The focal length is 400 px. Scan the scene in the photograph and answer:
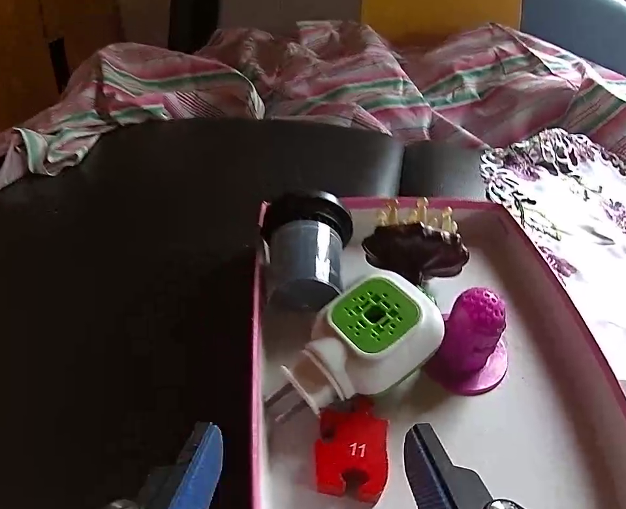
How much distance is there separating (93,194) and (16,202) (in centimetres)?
12.5

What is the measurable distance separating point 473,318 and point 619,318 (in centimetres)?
17.3

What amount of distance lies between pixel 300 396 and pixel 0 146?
709 millimetres

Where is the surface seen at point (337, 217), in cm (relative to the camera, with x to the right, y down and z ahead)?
(1.5, -2.2, 24.3)

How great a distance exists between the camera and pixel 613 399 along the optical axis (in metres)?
0.16

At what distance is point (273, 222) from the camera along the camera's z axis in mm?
242

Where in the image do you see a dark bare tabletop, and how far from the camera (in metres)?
(21,293), 0.265 metres

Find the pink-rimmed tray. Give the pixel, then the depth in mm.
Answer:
[608, 391], 166 mm

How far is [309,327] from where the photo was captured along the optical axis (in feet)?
0.75

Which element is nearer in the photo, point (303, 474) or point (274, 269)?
point (303, 474)

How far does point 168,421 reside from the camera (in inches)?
7.33

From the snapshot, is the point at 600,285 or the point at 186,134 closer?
the point at 600,285

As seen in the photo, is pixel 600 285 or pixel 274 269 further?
pixel 600 285

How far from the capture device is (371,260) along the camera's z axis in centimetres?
24.5

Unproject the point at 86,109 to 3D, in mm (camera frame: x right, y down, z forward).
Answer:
(-353, -246, 539)

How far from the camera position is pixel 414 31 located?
820 mm

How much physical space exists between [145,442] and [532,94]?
712 mm

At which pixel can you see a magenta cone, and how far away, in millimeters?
[471, 341], 189 millimeters

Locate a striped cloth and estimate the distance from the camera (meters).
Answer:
[314, 77], 0.637 meters

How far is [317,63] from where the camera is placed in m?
0.65

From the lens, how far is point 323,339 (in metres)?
0.18

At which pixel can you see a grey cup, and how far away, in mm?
[305,254], 218 mm
